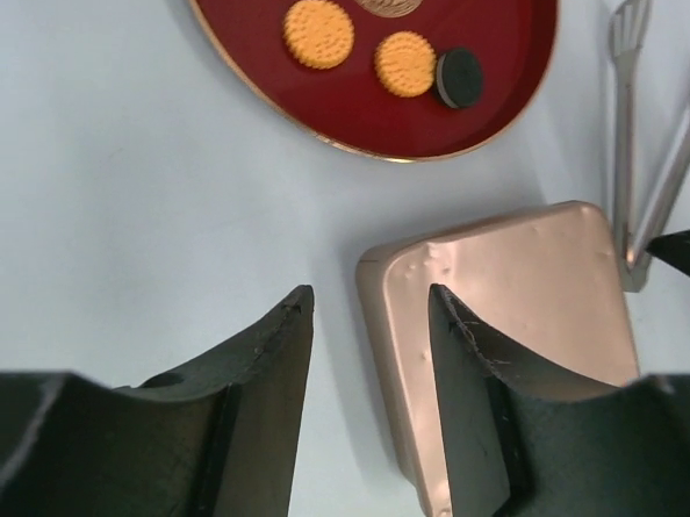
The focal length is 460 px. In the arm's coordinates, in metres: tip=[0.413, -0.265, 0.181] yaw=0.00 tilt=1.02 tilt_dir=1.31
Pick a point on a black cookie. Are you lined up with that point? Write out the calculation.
Black cookie: pixel (458, 87)
Spot straight below the gripper: (278, 288)
Gap right in the picture ≈ 0.130 m
Gap up in the picture ≈ 0.150 m
Picture right, in the arm's axes = (cos(yaw), sin(yaw)) = (cos(0.00), sin(0.00)) = (1.000, 0.000)
Picture up, in the arm's axes = (-sin(yaw), cos(yaw)) = (0.000, 1.000)
Move = gap right × picture right + gap up × picture up = 0.130 × (1.000, 0.000) + 0.150 × (0.000, 1.000) = (0.130, 0.150) m
New position = tip + move = (0.413, -0.265) + (0.130, 0.150) = (0.543, -0.115) m
Distance to move = √(0.130² + 0.150²) = 0.198 m
Lined up (within 0.02 m)? 0.198 ≥ 0.02, so no
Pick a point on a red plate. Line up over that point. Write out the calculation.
Red plate: pixel (491, 6)
Spot straight below the gripper: (278, 288)
Gap right in the picture ≈ 0.172 m
Gap up in the picture ≈ 0.232 m
Picture right, in the arm's axes = (cos(yaw), sin(yaw)) = (cos(0.00), sin(0.00)) = (1.000, 0.000)
Picture up, in the arm's axes = (-sin(yaw), cos(yaw)) = (0.000, 1.000)
Move = gap right × picture right + gap up × picture up = 0.172 × (1.000, 0.000) + 0.232 × (0.000, 1.000) = (0.172, 0.232) m
New position = tip + move = (0.413, -0.265) + (0.172, 0.232) = (0.585, -0.033) m
Distance to move = √(0.172² + 0.232²) = 0.289 m
Lined up already (within 0.02 m)? 0.289 ≥ 0.02, so no
